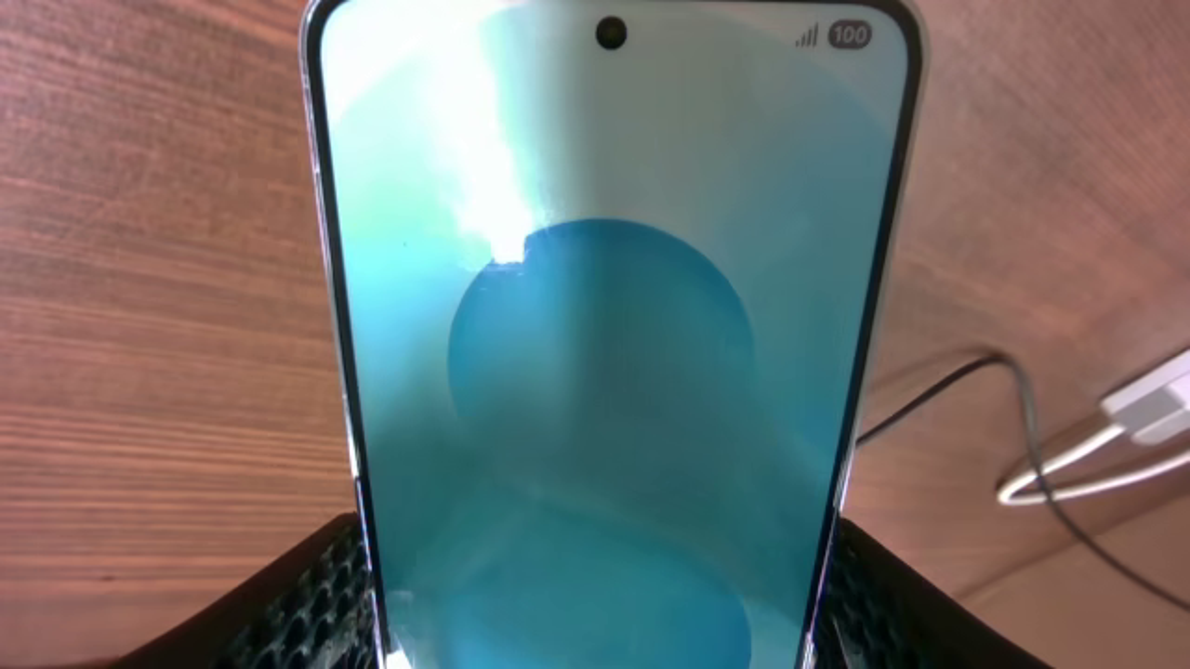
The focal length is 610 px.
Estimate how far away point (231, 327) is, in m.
0.156
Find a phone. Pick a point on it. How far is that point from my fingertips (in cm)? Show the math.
Where the fingertips would meet: pixel (590, 549), depth ≈ 9.5 cm
Phone: pixel (608, 168), depth ≈ 6.9 cm
Forward = object depth - fingertip depth = 6.9 - 9.5 = -2.6 cm
Right of the fingertips ≈ 0.2 cm
Down from the fingertips ≈ -5.3 cm
Straight-line distance = √(forward² + right² + down²) = √((-2.6)² + 0.2² + (-5.3)²) = 5.9 cm
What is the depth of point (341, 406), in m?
0.189
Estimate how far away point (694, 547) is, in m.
0.085
